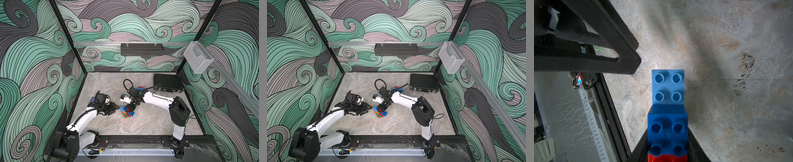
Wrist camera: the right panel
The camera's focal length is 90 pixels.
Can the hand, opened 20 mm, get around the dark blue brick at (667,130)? no
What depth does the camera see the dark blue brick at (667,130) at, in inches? about 2.8 in
